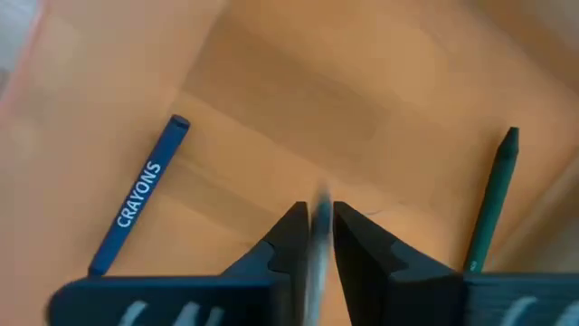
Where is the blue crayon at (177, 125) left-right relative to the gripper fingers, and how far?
Left: 5.6 cm.
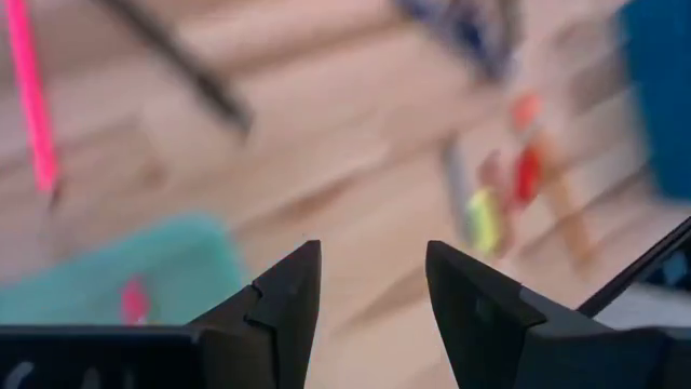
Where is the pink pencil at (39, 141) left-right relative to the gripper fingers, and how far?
Left: 18.8 cm.
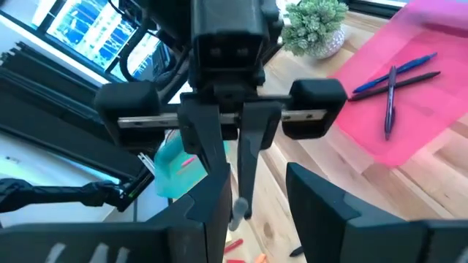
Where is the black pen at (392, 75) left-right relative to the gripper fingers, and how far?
Right: 26.5 cm.
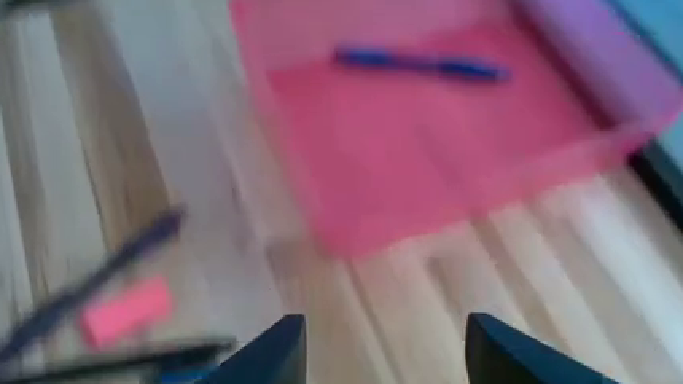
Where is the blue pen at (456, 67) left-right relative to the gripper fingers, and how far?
Right: 7.7 cm.
